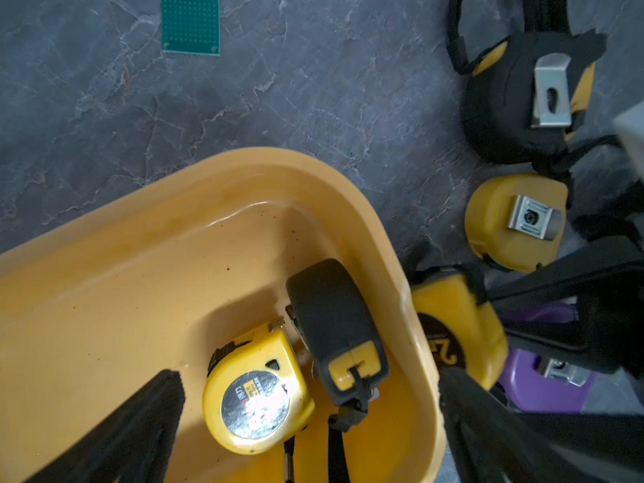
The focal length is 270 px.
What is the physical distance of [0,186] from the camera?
0.131m

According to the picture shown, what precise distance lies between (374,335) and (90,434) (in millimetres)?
97

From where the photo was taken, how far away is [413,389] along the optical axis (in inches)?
5.29

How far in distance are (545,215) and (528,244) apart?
18 millimetres

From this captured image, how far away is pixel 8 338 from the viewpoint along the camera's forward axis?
13.9 centimetres

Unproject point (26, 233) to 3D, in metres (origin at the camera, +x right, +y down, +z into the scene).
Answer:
(-0.161, -0.004, 0.136)

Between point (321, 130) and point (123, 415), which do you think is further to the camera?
point (321, 130)

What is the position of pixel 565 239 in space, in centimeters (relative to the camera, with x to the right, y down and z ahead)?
(16.9, -0.2, 20.0)

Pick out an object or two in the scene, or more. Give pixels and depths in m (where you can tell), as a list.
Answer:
- tape measure (463, 308): 0.140 m
- storage box (104, 251)

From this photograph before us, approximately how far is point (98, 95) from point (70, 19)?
1.43 inches

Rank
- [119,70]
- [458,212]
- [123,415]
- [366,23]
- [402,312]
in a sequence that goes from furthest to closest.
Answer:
[458,212] → [366,23] → [119,70] → [402,312] → [123,415]

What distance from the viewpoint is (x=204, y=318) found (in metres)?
0.159

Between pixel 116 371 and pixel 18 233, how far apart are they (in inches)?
3.50

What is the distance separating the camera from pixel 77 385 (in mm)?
149

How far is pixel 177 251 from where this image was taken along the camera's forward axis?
151 mm

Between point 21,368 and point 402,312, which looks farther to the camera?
point 21,368

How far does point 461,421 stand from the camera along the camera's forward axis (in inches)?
3.32

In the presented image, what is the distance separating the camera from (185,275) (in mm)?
154
